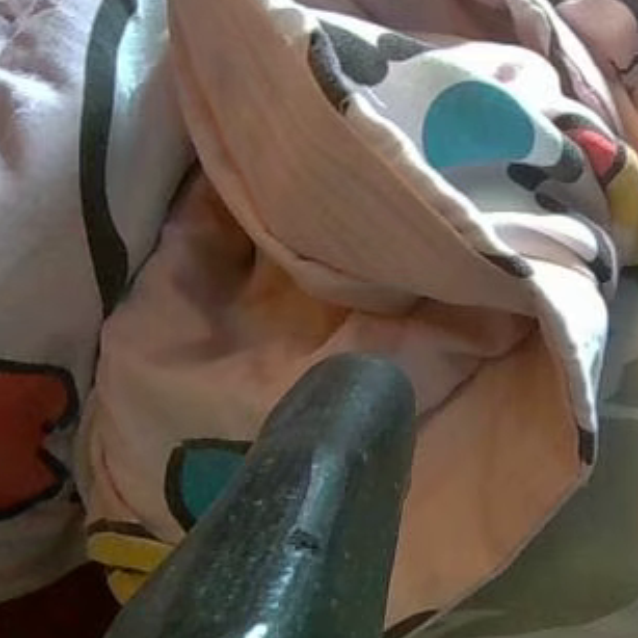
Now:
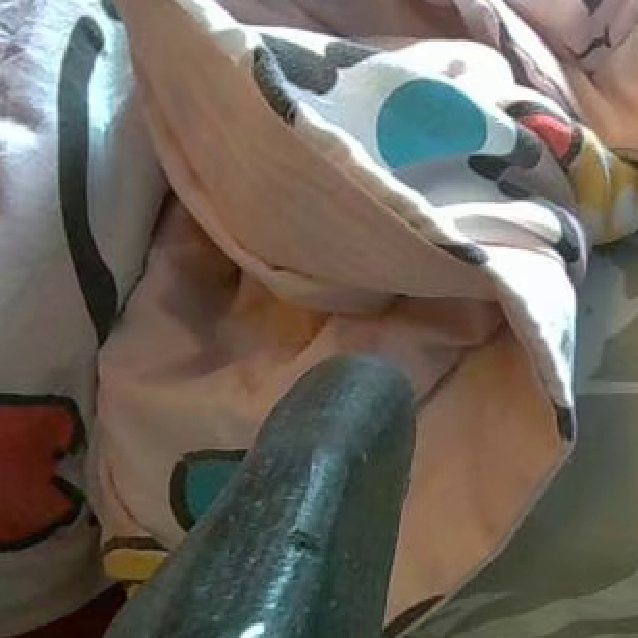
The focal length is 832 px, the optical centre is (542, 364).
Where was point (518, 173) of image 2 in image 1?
[558, 186]
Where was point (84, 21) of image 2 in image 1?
out of view
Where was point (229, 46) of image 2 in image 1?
[285, 26]
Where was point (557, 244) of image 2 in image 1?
[592, 262]
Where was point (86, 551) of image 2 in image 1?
[62, 528]
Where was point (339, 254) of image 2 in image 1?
[375, 251]
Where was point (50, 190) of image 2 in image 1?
[70, 152]
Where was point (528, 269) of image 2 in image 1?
[564, 285]
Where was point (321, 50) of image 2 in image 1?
[373, 41]
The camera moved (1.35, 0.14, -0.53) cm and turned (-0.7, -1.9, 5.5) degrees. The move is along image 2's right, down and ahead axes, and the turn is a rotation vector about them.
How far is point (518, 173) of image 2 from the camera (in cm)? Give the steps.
In image 1: (558, 186)
Lens distortion: small
Without the rotation = (558, 186) rotated by (0.7, 1.9, -5.5) degrees = (568, 173)
Disparity in x = 568 - 518 = 50 px
Pixels from centre = 568 - 542 = 26 px
Depth = (focal length · move right - pixels from centre · move ahead) / disparity = (832 · 1.35 - 26 · (-0.53)) / 50 = (1123.2 - (-13.78)) / 50 = 1136.98 / 50 = 22.7 cm
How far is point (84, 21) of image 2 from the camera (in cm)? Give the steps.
In image 1: out of view, so can't triangulate
Depth ≈ 27.9 cm
